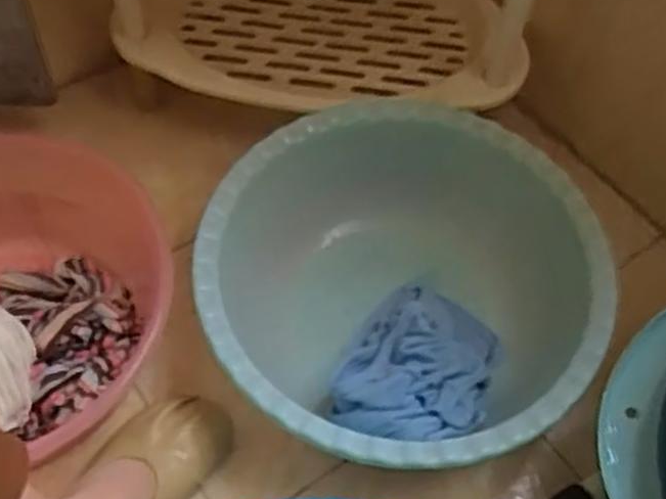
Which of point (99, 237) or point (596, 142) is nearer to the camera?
point (99, 237)

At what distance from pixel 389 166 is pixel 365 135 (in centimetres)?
4.1

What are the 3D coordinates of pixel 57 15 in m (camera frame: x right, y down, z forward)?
(-0.320, -0.272, 0.946)

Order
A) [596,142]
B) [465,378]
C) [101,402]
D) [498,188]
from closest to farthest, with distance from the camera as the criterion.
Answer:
[101,402] → [465,378] → [498,188] → [596,142]

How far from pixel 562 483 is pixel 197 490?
0.342 m

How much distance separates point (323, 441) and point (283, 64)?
1.573 ft

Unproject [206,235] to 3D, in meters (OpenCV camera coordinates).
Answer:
(-0.120, -0.013, 0.769)

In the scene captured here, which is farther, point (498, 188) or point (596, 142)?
point (596, 142)

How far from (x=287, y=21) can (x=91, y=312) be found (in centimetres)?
43.7

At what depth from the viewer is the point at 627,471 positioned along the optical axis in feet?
2.124

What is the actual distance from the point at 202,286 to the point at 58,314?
6.18 inches

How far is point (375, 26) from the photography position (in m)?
0.999

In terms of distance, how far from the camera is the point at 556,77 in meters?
0.970

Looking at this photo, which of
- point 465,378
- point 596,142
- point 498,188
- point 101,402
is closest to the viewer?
point 101,402

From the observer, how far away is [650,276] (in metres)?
0.926

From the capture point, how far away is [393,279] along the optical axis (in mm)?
900

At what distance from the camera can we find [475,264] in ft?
2.874

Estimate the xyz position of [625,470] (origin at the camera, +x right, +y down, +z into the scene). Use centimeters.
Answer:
(23.2, 17.5, 64.9)

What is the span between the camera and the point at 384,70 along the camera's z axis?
3.143ft

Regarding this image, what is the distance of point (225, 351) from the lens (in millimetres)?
705

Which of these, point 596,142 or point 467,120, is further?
point 596,142

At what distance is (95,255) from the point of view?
2.905 feet

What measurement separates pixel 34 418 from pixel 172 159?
377mm
